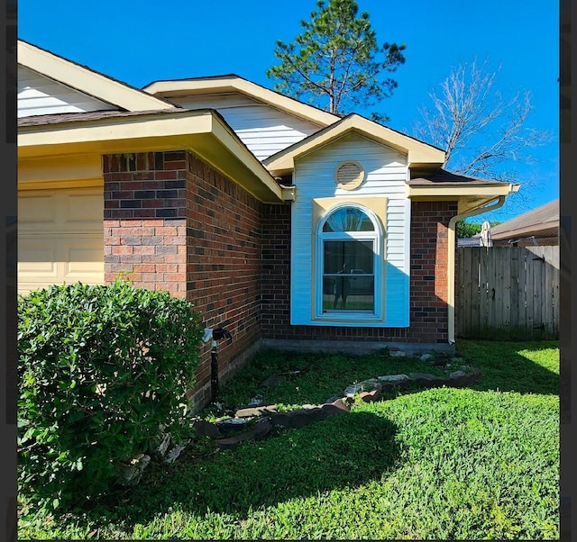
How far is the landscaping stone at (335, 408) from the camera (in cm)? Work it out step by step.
Edges: (321, 409), (348, 405)
Actual size: about 29.0 cm
Size in the image = sqrt((348 - 321)^2 + (409 - 405)^2) = 27 px
Focal length: about 370 px
Distance from the camera = focal length * actual size / size in the image = 370 * 29.0 / 27 = 397.4 cm
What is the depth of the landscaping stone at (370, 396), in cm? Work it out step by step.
Edges: (359, 398), (381, 393)
Actual size: about 25.6 cm
Size in the image = sqrt((381 - 359)^2 + (398 - 393)^2) = 23 px
Distance from the camera = focal length * actual size / size in the image = 370 * 25.6 / 23 = 411.8 cm
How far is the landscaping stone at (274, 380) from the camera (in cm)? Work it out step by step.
Edges: (260, 384), (285, 377)
Actual size: about 36.0 cm
Size in the image = sqrt((285 - 260)^2 + (384 - 377)^2) = 26 px
Distance from the camera = focal length * actual size / size in the image = 370 * 36.0 / 26 = 512.3 cm
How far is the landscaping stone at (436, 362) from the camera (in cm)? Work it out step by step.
Edges: (428, 362), (447, 362)
Actual size: about 30.6 cm
Size in the image = 447 - 428 = 19 px
Distance from the camera = focal length * actual size / size in the image = 370 * 30.6 / 19 = 595.9 cm
